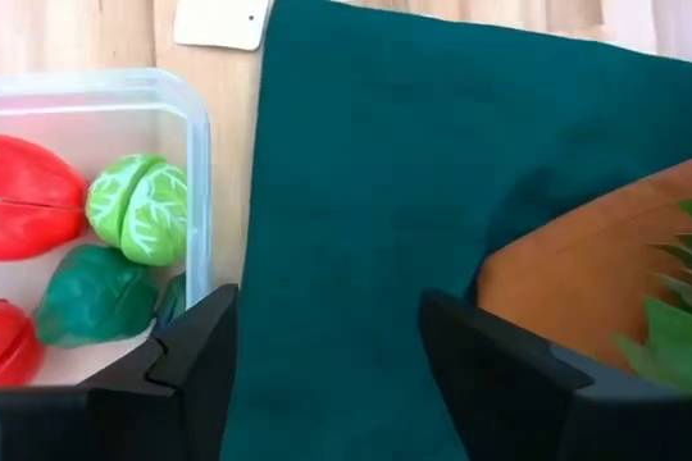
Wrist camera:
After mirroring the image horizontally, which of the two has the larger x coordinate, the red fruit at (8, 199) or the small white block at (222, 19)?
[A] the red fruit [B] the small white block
A
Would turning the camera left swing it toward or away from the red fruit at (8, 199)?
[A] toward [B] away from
A
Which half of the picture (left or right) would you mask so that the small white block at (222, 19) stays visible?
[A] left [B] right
B
